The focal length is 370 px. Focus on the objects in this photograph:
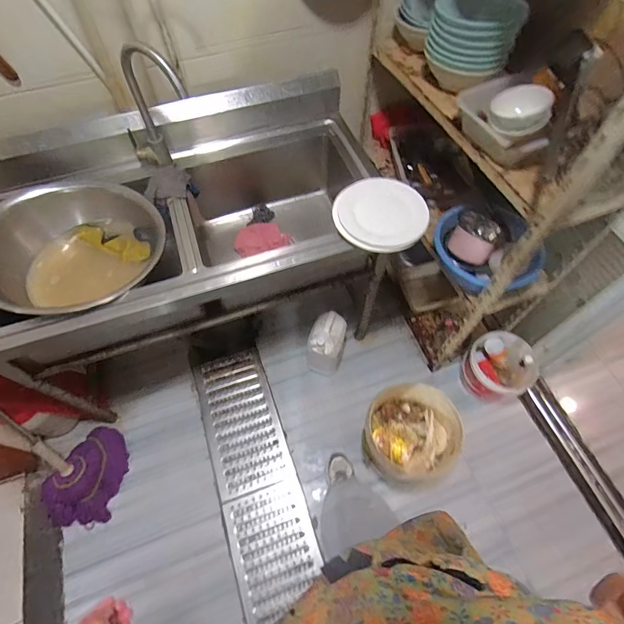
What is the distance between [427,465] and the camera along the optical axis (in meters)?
1.216

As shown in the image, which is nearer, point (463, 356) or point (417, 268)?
point (463, 356)

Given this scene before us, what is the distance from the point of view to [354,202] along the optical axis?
1.006 metres

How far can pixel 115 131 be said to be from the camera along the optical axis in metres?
1.091

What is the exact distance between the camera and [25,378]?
3.473 feet

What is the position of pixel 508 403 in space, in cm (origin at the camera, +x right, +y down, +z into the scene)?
(80.6, 37.6, 151.2)

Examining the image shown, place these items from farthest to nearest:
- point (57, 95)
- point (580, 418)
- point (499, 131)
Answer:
1. point (580, 418)
2. point (57, 95)
3. point (499, 131)

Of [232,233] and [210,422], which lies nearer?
[232,233]

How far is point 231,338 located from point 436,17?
4.443 feet

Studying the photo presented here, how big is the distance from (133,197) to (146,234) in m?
0.114

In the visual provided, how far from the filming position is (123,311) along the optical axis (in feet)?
3.026

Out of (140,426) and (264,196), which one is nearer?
(264,196)

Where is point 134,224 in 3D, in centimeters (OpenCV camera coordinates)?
(-55.5, -27.4, 115.3)

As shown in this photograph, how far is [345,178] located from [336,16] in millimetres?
468

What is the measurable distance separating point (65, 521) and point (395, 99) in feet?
6.741

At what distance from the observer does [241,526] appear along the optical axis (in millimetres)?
1342

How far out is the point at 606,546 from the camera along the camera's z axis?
1.304 meters

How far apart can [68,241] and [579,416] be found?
218.9 cm

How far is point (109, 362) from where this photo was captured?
153.6cm

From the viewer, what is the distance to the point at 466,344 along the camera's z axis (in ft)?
4.943

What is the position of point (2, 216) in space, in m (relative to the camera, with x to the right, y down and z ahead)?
(-0.801, -0.247, 0.955)

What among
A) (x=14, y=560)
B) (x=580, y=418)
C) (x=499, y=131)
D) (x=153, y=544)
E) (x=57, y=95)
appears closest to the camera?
(x=499, y=131)

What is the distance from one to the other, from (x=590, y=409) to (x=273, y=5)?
199.7 cm
